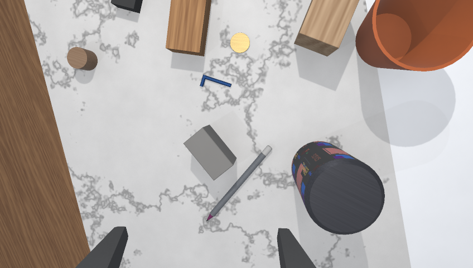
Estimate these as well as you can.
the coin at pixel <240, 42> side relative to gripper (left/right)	right
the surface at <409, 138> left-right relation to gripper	right
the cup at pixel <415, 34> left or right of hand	right
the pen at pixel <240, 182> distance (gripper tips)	0.249 metres
